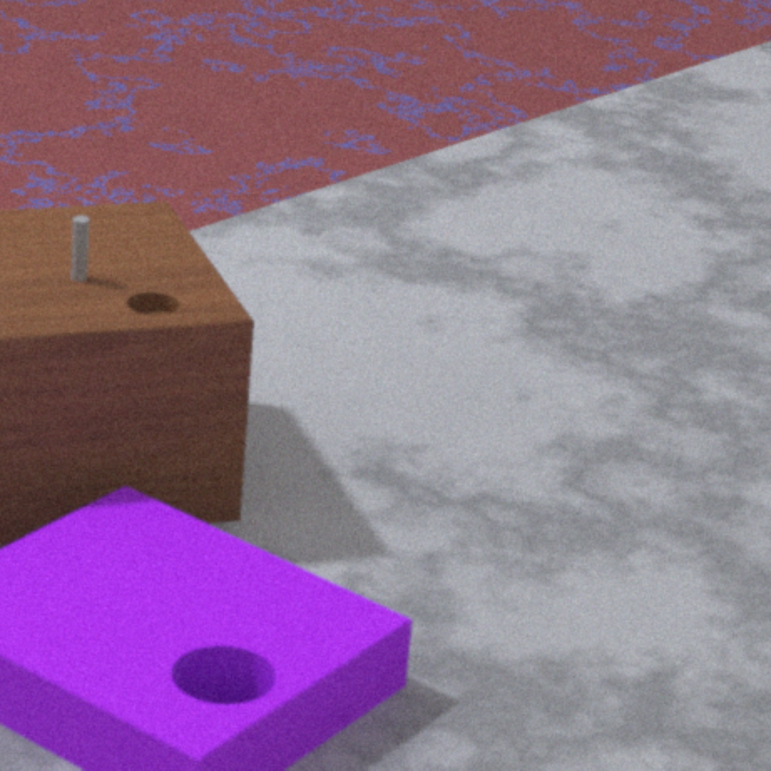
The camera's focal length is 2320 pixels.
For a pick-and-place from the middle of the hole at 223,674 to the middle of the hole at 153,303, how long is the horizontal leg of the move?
11.0 cm
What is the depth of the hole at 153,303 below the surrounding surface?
0.5 cm
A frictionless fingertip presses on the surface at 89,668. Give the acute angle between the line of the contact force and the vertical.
0°
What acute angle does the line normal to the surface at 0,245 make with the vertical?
0°
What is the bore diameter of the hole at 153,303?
1.4 cm
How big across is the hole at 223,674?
2.3 cm
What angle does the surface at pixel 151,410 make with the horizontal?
90°
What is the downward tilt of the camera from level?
26°
